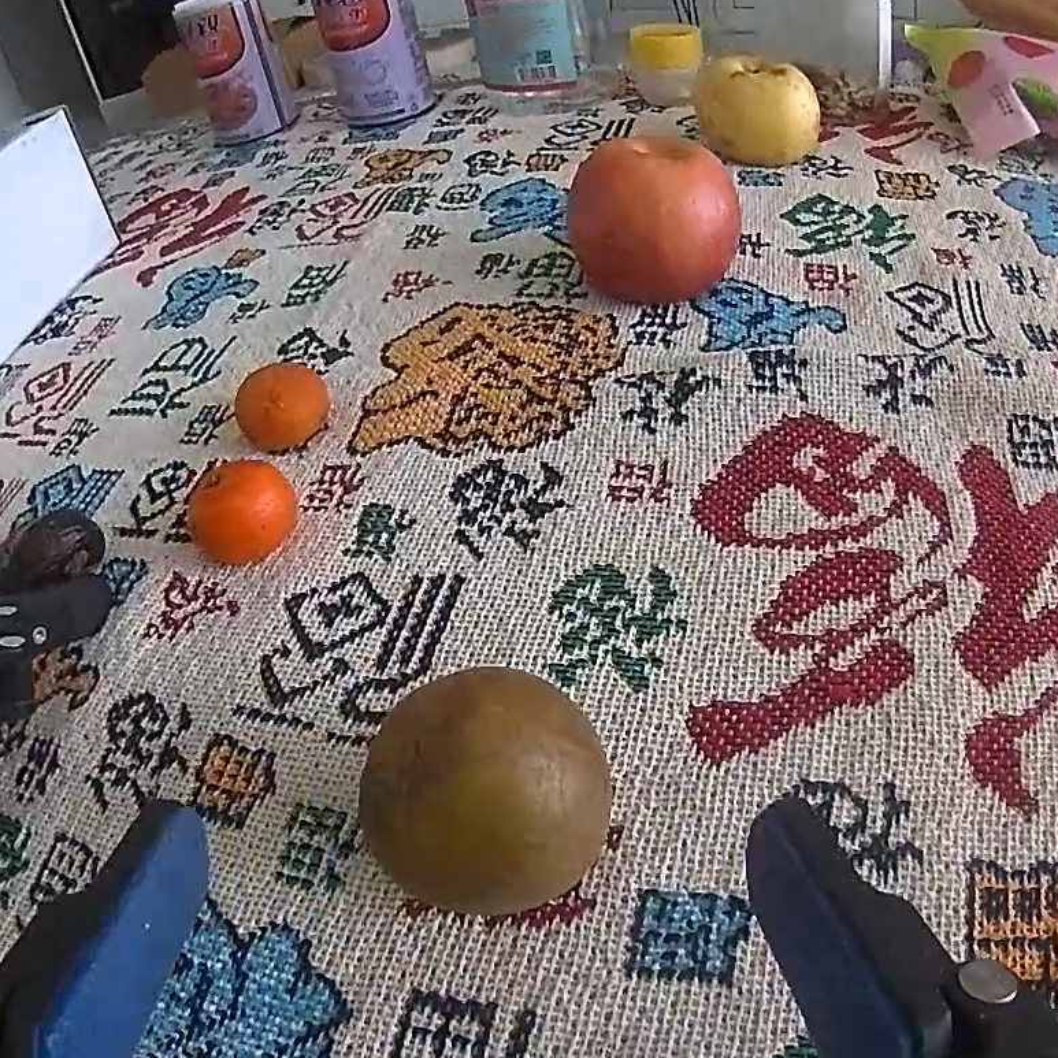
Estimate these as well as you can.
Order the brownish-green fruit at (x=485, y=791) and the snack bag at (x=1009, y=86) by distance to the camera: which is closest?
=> The brownish-green fruit
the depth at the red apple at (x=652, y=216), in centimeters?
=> 26.9 centimeters
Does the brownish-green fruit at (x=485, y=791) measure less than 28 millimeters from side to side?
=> No
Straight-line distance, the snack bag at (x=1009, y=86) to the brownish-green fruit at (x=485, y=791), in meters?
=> 0.449 meters
